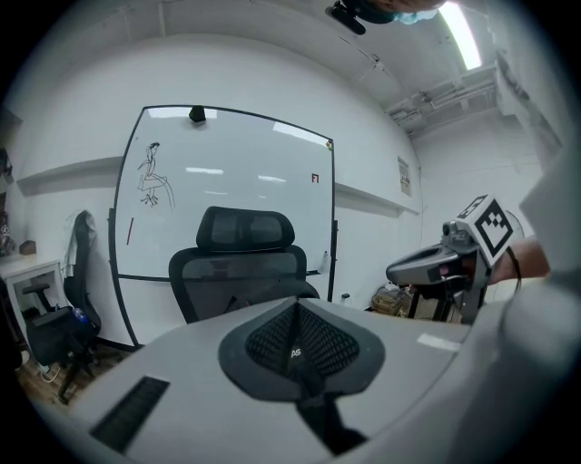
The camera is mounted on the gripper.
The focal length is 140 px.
<question>Where along the depth axis is the whiteboard located at (x=236, y=172), counting from the camera in centimetres? Tell me briefly.</question>
<answer>Roughly 59.6 cm from the viewpoint.</answer>
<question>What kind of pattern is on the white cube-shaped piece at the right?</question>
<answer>It has a black and white pattern of blocky squares, like a printed tracking marker.</answer>
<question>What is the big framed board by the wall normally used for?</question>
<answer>It is normally used for writing and drawing on with erasable markers.</answer>
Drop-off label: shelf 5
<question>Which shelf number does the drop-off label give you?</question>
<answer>The label gives shelf 5.</answer>
<question>What's the spatial distance between the whiteboard located at (x=236, y=172) and the point at (x=359, y=304) in centimetres? Tell me briefly.</question>
<answer>My estimate is 178.3 cm.</answer>
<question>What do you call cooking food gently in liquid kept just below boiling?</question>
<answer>Simmering</answer>
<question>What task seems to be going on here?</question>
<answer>Someone handling a hand-held gripper device</answer>
